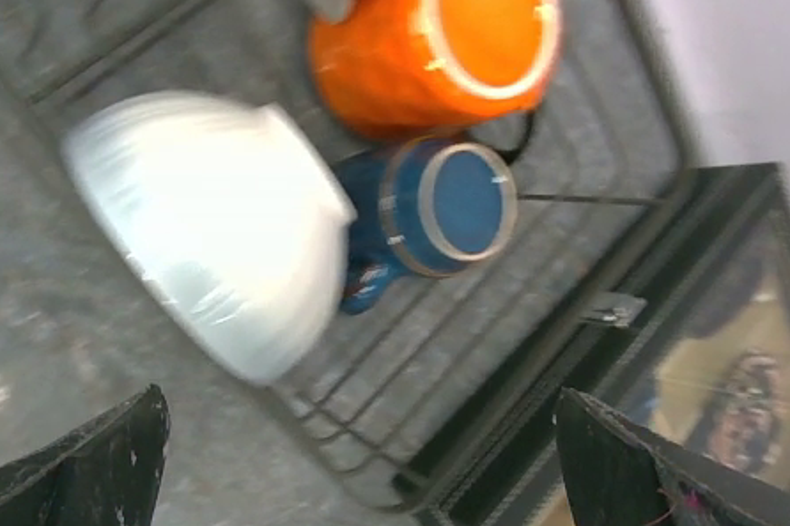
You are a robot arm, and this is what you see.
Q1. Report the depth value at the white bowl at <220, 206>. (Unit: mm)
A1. It's 219 mm away.

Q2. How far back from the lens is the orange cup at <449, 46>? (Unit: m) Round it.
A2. That's 0.28 m.

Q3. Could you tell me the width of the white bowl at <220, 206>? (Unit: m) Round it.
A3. I'd say 0.10 m.

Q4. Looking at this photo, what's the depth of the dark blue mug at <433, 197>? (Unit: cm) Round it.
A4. It's roughly 29 cm from the lens.

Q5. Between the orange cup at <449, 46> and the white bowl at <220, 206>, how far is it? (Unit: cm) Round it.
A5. The distance is about 12 cm.

